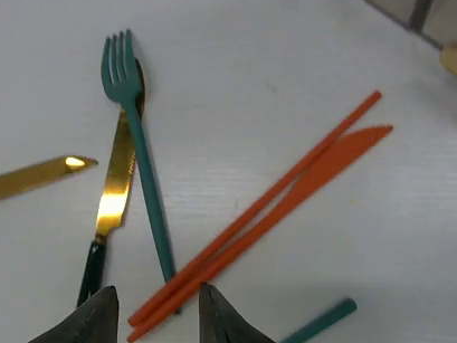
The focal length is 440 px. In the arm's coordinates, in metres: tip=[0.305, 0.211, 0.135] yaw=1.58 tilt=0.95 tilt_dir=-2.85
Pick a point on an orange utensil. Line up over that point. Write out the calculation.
Orange utensil: at (187, 274)
Going straight down, the gripper lands at: (236, 276)
Gap right in the image ~ -0.027 m
Gap up in the image ~ 0.001 m
Image right, in the arm's axes = (cos(yaw), sin(yaw)) = (cos(1.58), sin(1.58)) = (-0.009, 1.000)
Image up, in the arm's axes = (-sin(yaw), cos(yaw)) = (-1.000, -0.009)
Move = gap right * image right + gap up * image up = -0.027 * (-0.009, 1.000) + 0.001 * (-1.000, -0.009) = (-0.001, -0.027) m
New position = tip + move = (0.305, 0.211) + (-0.001, -0.027) = (0.304, 0.184) m
Distance to move = sqrt((-0.001)**2 + (-0.027)**2) = 0.027 m
Lined up to begin with (within 0.02 m)? 0.027 >= 0.02, so no
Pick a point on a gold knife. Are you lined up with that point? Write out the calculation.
Gold knife: at (16, 182)
Going straight down, the gripper lands at: (236, 276)
Gap right in the image ~ -0.150 m
Gap up in the image ~ 0.063 m
Image right, in the arm's axes = (cos(yaw), sin(yaw)) = (cos(1.58), sin(1.58)) = (-0.009, 1.000)
Image up, in the arm's axes = (-sin(yaw), cos(yaw)) = (-1.000, -0.009)
Move = gap right * image right + gap up * image up = -0.150 * (-0.009, 1.000) + 0.063 * (-1.000, -0.009) = (-0.062, -0.151) m
New position = tip + move = (0.305, 0.211) + (-0.062, -0.151) = (0.243, 0.060) m
Distance to move = sqrt((-0.062)**2 + (-0.151)**2) = 0.163 m
Lined up (within 0.02 m)? 0.163 >= 0.02, so no
